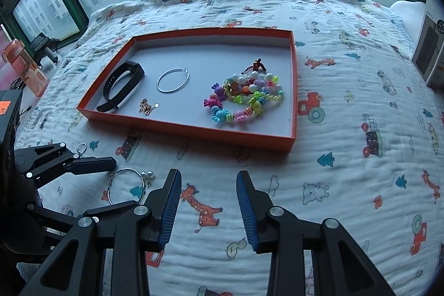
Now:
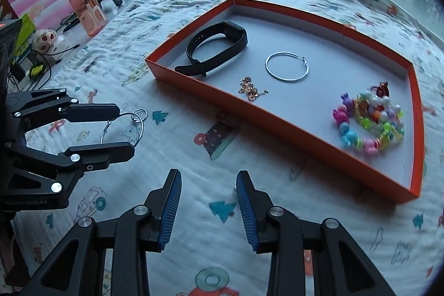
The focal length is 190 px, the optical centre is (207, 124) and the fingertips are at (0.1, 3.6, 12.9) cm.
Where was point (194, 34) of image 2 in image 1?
[107, 78]
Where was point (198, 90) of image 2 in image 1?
[113, 120]
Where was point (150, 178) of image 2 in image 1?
[97, 187]
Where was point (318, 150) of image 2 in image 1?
[195, 133]
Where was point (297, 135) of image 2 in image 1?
[177, 129]
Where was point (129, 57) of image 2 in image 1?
[69, 108]
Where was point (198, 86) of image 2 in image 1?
[112, 117]
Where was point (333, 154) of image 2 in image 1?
[207, 133]
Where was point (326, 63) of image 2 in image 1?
[206, 65]
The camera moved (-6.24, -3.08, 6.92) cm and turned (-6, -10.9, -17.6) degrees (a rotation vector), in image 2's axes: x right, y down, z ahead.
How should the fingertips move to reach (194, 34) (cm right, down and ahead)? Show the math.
In image 1: (107, 78)
Lens distortion: too large to triangulate
Depth ≈ 24.0 cm
Right of the camera ≈ -1.8 cm
Down from the camera ≈ -12.4 cm
Offset = (right, down, depth) - fingertips = (-1.8, -12.4, 24.0) - (0.1, 3.6, 12.9) = (-1.9, -16.0, 11.1) cm
If I closed now, would that point be between the fingertips? no
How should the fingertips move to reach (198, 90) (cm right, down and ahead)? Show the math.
In image 1: (113, 120)
Lens distortion: too large to triangulate
Depth ≈ 17.4 cm
Right of the camera = (x - centre x) * depth / focal length = (198 - 207) * 17.4 / 190 = -0.8 cm
Down from the camera = (y - centre y) * depth / focal length = (90 - 124) * 17.4 / 190 = -3.1 cm
Offset = (right, down, depth) - fingertips = (-0.8, -3.1, 17.4) - (0.1, 3.6, 12.9) = (-0.9, -6.7, 4.5) cm
If I closed now, would that point be between the fingertips? no
